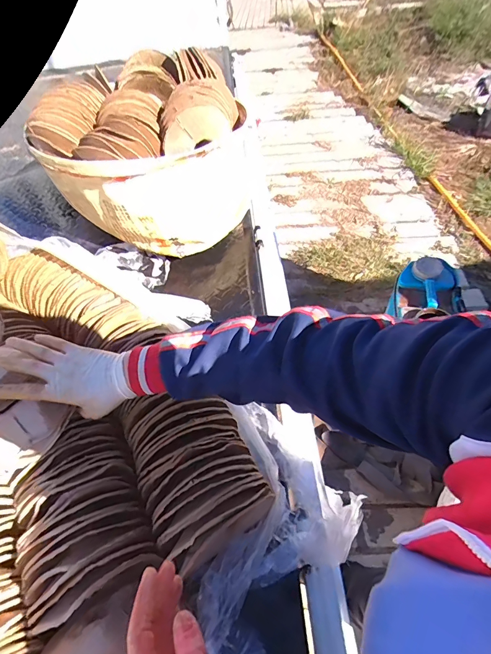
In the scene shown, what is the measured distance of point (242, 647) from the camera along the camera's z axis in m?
0.452

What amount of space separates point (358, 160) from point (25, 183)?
2.152 metres

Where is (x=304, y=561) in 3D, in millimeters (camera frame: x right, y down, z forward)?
(88, 347, 521)

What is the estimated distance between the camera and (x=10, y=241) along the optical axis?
0.716 metres

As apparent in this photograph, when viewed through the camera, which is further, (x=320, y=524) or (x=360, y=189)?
(x=360, y=189)

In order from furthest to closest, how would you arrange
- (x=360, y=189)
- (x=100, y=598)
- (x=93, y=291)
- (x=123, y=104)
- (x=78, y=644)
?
(x=360, y=189) > (x=123, y=104) > (x=93, y=291) > (x=100, y=598) > (x=78, y=644)

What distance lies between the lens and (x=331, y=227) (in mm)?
2128

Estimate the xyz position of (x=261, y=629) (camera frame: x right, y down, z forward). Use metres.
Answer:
(0.024, 0.451, 0.526)

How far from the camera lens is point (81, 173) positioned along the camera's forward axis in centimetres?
75.6

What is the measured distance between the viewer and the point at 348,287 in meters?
1.800

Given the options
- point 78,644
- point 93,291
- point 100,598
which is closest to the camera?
point 78,644

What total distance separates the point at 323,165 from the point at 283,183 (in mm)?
462

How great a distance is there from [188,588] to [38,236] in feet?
3.340

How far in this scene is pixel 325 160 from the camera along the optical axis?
261.0 centimetres

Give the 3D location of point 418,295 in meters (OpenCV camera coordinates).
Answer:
(0.585, -0.108, 1.196)

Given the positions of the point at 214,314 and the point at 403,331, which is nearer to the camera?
the point at 403,331

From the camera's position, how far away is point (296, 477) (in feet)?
1.983

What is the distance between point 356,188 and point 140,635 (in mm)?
2491

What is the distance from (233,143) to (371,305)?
115.6 centimetres

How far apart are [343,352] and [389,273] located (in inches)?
68.56

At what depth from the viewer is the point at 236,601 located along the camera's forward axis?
1.519 ft

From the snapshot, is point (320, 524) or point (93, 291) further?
point (93, 291)

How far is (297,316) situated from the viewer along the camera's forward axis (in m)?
0.360
